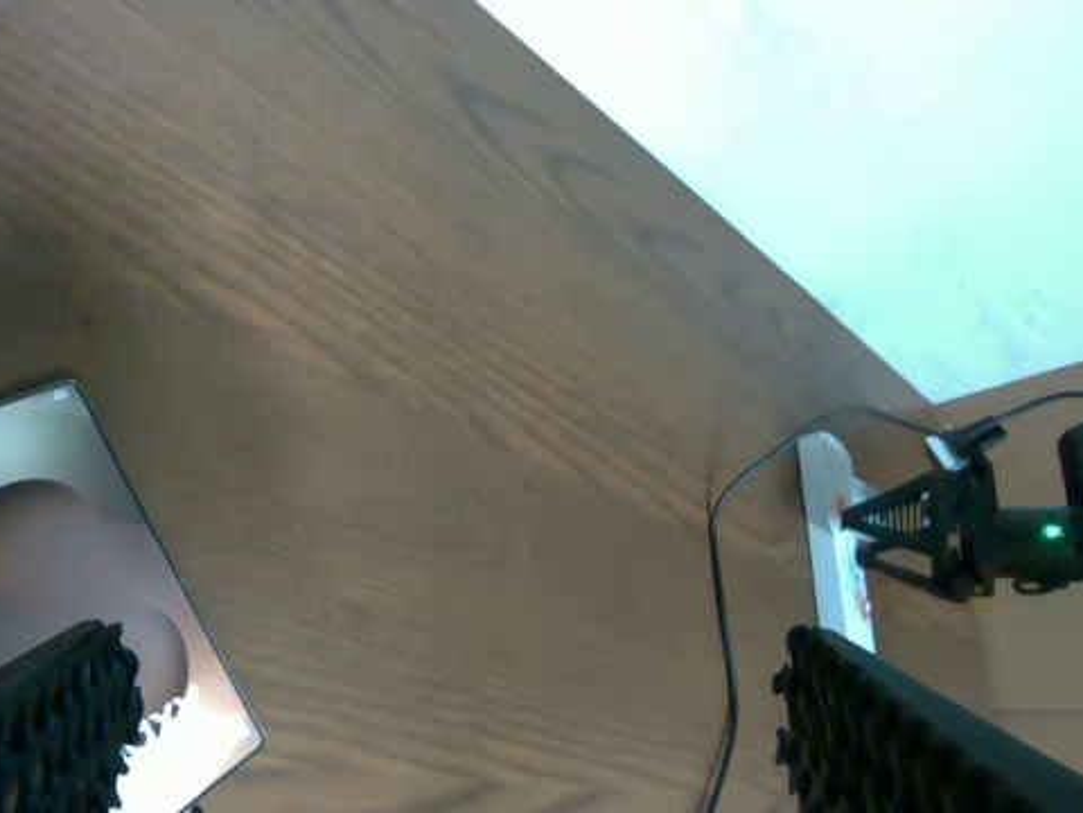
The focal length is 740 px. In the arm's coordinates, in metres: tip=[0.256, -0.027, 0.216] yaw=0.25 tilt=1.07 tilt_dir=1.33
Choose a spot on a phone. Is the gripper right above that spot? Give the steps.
Phone: at (14, 543)
Where the gripper would land: (34, 705)
Offset right in the image ≈ -0.021 m
Offset up in the image ≈ 0.052 m
Image right, in the arm's axes = (cos(yaw), sin(yaw)) = (cos(0.25), sin(0.25)) = (0.969, 0.247)
Image up, in the arm's axes = (-sin(yaw), cos(yaw)) = (-0.247, 0.969)
Move = offset right * image right + offset up * image up = -0.021 * (0.969, 0.247) + 0.052 * (-0.247, 0.969) = (-0.033, 0.045) m
New position = tip + move = (0.256, -0.027) + (-0.033, 0.045) = (0.223, 0.018) m
Distance to move = sqrt((-0.033)^2 + 0.045^2) = 0.056 m
Lined up (within 0.02 m)? 0.056 >= 0.02, so no
